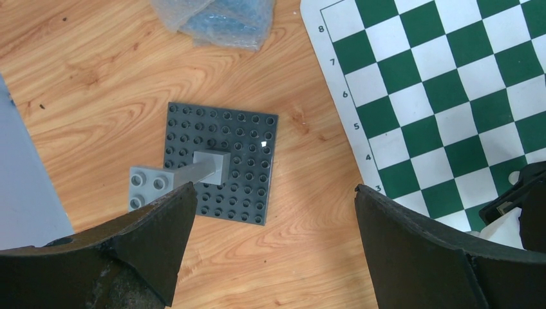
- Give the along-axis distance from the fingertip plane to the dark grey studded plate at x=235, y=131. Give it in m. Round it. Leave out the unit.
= 0.14
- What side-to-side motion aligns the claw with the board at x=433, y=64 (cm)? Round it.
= 16 right
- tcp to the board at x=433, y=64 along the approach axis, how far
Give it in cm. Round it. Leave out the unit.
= 18
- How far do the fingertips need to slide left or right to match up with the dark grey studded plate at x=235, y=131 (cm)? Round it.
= 5 left
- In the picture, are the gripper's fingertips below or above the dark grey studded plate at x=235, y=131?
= below
